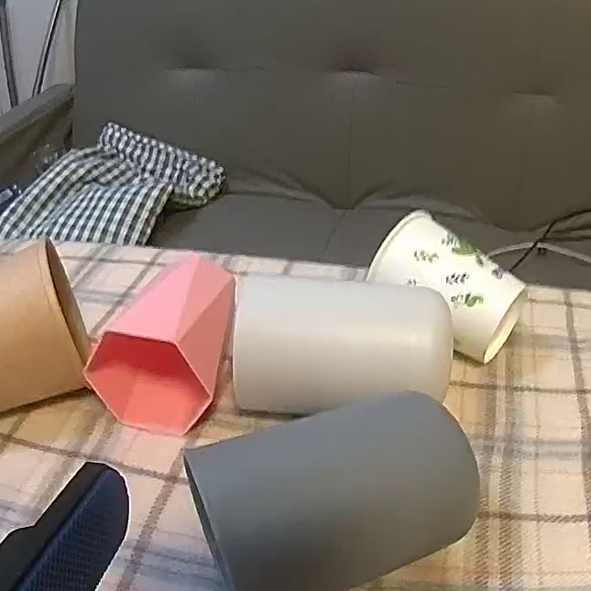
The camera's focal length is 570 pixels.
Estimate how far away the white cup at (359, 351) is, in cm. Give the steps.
True size: about 10.1 cm
Opposite edges: (232, 340), (451, 359)
Size in pixels = sqrt((451 - 232)^2 + (359 - 340)^2) = 220 px
Depth = focal length * true size / size in pixels = 570 * 10.1 / 220 = 26.2 cm
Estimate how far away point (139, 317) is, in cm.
25.6
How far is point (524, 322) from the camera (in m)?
0.37
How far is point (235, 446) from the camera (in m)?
0.19
